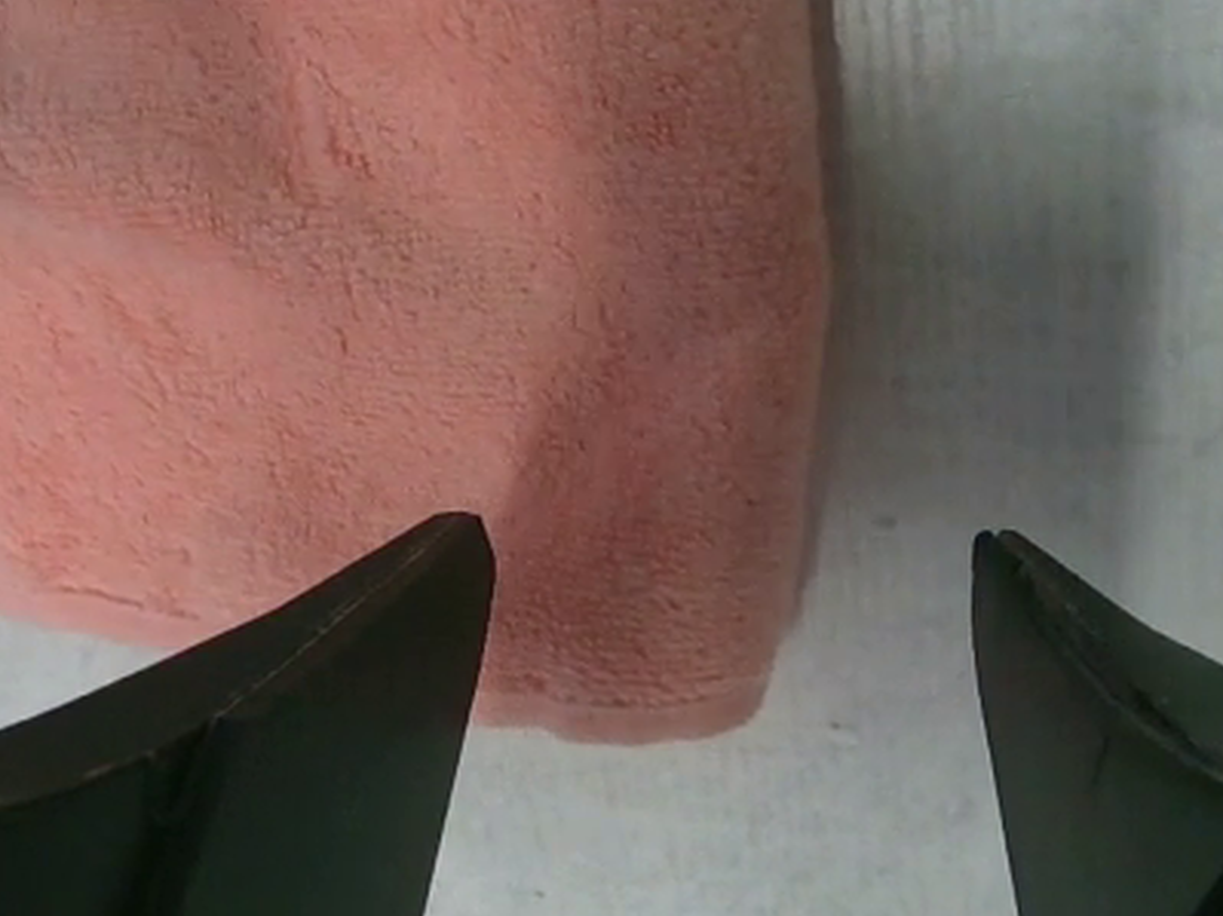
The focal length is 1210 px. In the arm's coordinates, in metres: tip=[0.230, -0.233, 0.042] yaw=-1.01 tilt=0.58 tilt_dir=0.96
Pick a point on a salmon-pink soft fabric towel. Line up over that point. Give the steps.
Salmon-pink soft fabric towel: at (304, 154)
Spot straight below the gripper: (750, 516)
Gap right in the picture ~ -0.061 m
Gap up in the picture ~ 0.046 m
Picture right, in the arm's axes = (cos(yaw), sin(yaw)) = (cos(-1.01), sin(-1.01)) = (0.532, -0.847)
Picture up, in the arm's axes = (-sin(yaw), cos(yaw)) = (0.847, 0.532)
Move = gap right * picture right + gap up * picture up = -0.061 * (0.532, -0.847) + 0.046 * (0.847, 0.532) = (0.007, 0.076) m
Goal = tip + move = (0.230, -0.233) + (0.007, 0.076) = (0.237, -0.157) m
Distance to move = sqrt(0.007**2 + 0.076**2) = 0.076 m
Already lined up (within 0.02 m)? 0.076 >= 0.02, so no
